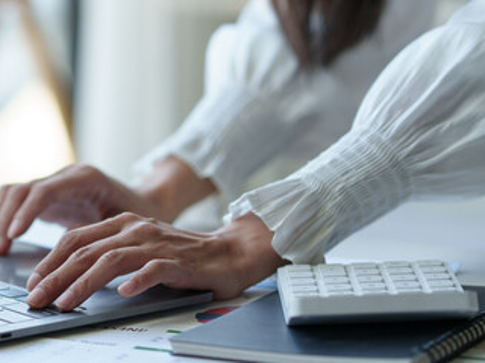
Prompt: How far off is the white calculator near (373, 292) from the white sleeve cuff near (328, 197)? [centimeters] Leave out the unit.
Response: 16.4

Prompt: Camera-to-white sleeve cuff near (328, 197) range? [centimeters] Leave out the unit.
Response: 104.1

